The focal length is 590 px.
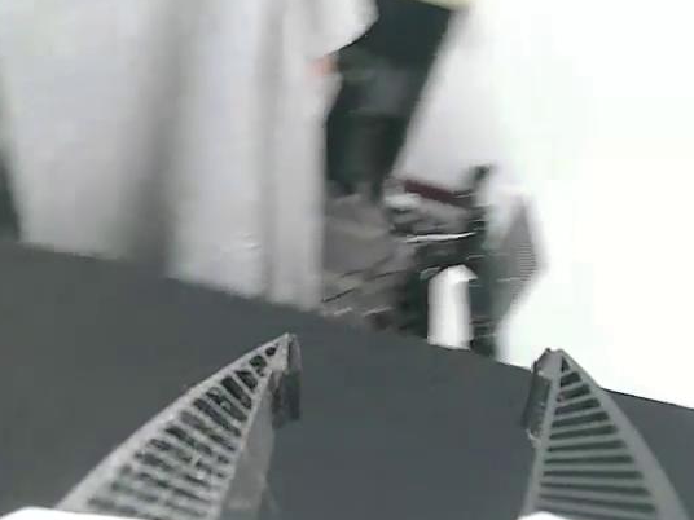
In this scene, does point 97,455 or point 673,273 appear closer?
point 97,455

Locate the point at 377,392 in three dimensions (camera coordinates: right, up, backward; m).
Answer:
(0.026, -0.115, -0.508)

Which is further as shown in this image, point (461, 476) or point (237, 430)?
point (461, 476)

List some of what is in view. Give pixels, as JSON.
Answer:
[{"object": "white wall", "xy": [628, 146]}]

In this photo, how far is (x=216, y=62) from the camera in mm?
673

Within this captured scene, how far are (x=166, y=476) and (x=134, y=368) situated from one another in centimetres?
41.5

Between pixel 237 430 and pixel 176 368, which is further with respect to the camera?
pixel 176 368

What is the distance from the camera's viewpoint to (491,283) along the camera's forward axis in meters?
1.36

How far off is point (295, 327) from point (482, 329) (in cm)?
83.0

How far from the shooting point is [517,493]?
1.537 feet

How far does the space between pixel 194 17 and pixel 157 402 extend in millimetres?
419

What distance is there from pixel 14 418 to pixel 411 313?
47.56 inches

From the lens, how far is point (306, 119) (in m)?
0.74

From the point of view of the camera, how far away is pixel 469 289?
4.583 ft

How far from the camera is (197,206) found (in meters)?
0.73

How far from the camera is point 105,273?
1.765 ft

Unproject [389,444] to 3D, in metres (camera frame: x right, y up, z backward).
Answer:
(0.034, -0.149, -0.474)

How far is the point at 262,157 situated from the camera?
0.72 meters
